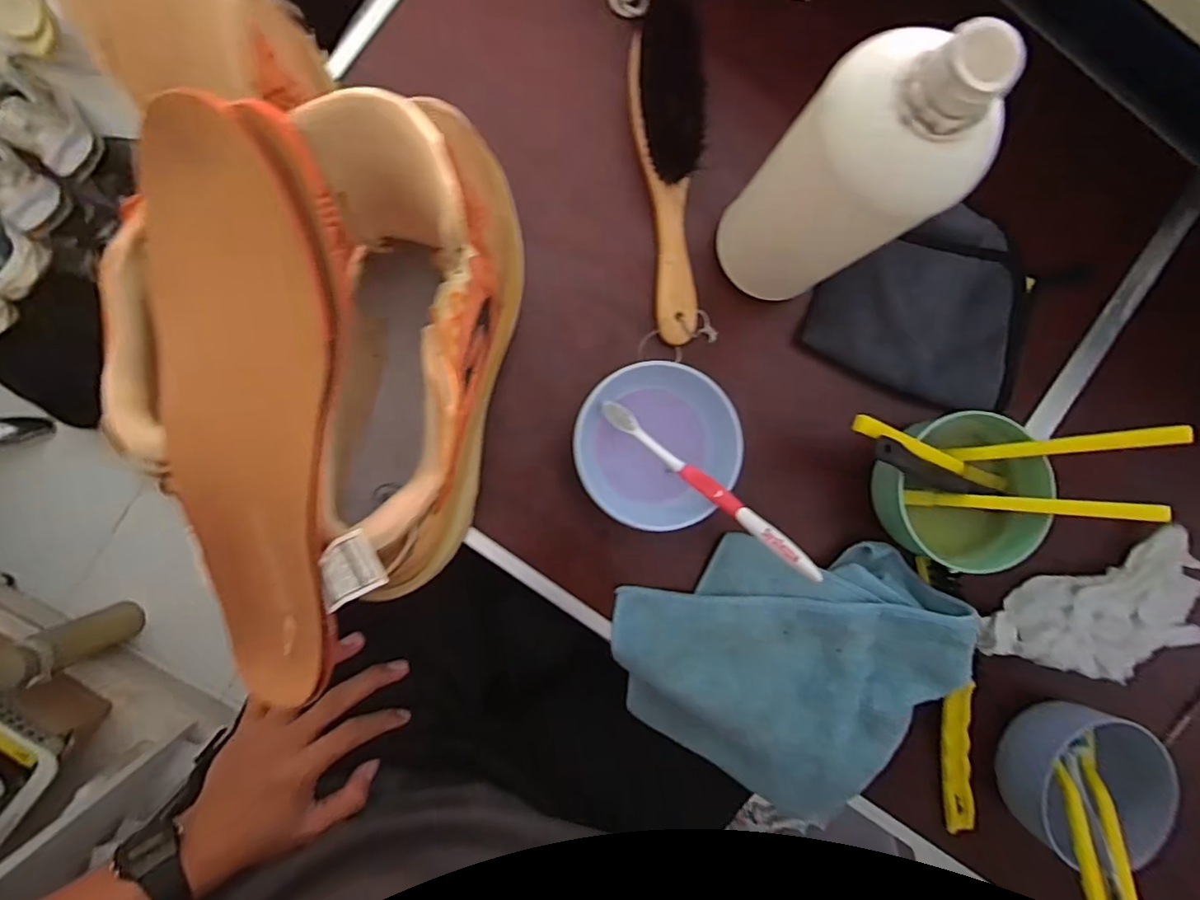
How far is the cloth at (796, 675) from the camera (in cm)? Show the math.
Edge pixels: (611, 652), (975, 652)
Physical span across the view ≈ 27.4 cm
Apparent span = 975 − 611 = 364 px
Focal length ≈ 580 px
Depth = focal length × physical span / apparent span = 580 × 27.4 / 364 = 43.7 cm
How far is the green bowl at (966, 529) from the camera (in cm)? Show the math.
Edge pixels: (870, 492), (1058, 492)
Physical span across the view ≈ 14.3 cm
Apparent span = 1058 − 870 = 188 px
Depth = focal length × physical span / apparent span = 580 × 14.3 / 188 = 44.1 cm
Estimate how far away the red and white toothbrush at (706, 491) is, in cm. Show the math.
Edge pixels: (603, 404), (822, 579)
Physical span across the view ≈ 19.0 cm
Apparent span = √((822 − 603)² + (579 − 404)²) = 280 px
Depth = focal length × physical span / apparent span = 580 × 19.0 / 280 = 39.4 cm
